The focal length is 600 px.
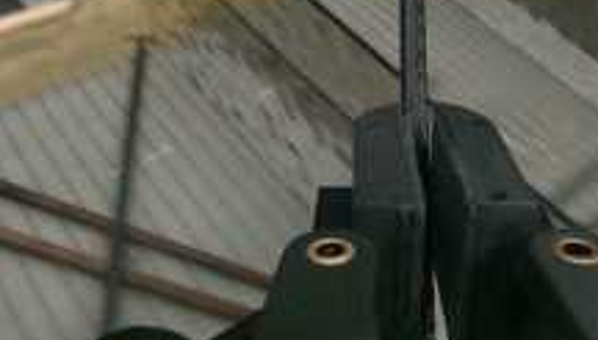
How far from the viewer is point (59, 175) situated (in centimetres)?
28.4

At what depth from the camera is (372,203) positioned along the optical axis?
0.077 meters

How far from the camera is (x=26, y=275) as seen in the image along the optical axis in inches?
9.98

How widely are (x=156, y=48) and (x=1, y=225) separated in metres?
0.125

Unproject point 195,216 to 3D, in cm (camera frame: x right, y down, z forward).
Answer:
(-4.5, 2.0, 27.4)

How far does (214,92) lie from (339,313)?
0.257m

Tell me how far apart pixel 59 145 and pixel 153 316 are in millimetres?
102

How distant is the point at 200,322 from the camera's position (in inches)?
9.63

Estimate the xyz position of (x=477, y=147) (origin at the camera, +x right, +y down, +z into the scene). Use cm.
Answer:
(2.7, -0.3, 8.7)

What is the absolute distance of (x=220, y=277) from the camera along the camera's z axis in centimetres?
25.7

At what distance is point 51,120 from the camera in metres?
0.305

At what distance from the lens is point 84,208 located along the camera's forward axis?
0.274 m

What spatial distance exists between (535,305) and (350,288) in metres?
0.021

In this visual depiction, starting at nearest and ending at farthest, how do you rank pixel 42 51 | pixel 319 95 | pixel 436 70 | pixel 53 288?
1. pixel 319 95
2. pixel 53 288
3. pixel 42 51
4. pixel 436 70

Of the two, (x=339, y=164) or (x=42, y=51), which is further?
(x=42, y=51)

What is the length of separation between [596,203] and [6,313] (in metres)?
0.266

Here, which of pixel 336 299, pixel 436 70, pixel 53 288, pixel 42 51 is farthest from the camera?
pixel 436 70

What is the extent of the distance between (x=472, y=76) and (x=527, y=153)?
0.063 meters

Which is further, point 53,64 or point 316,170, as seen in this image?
point 53,64

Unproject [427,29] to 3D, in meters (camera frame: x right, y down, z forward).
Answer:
(0.083, -0.090, 0.371)

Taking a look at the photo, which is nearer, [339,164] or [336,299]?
[336,299]

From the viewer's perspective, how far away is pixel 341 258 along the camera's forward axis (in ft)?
0.228

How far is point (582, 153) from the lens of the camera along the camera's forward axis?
0.312 meters
